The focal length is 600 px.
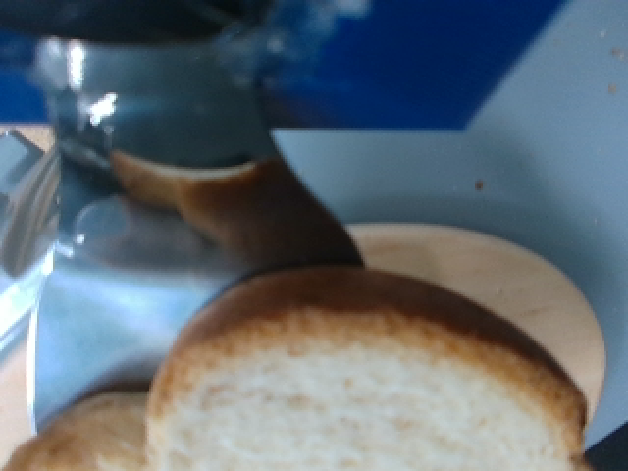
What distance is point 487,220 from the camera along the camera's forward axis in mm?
191

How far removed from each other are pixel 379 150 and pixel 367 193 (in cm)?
1.4

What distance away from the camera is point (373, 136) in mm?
180

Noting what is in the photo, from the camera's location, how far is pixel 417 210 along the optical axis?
0.617ft

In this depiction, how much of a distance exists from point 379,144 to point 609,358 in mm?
111

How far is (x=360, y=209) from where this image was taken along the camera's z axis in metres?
0.187

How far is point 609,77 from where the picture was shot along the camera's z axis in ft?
0.580

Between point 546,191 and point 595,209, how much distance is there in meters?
0.017

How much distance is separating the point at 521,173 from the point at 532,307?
0.041m

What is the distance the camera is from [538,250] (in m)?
0.195

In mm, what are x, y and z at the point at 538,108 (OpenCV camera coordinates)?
(64, -37, 179)

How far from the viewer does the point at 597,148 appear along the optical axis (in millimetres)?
184

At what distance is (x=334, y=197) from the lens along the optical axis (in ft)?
0.609

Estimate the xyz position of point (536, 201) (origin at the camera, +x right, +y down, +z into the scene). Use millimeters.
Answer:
(67, -10, 189)

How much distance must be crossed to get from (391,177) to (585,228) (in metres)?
0.065

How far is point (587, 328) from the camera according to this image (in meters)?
0.194

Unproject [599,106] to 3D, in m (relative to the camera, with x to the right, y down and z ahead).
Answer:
(0.082, -0.037, 0.180)
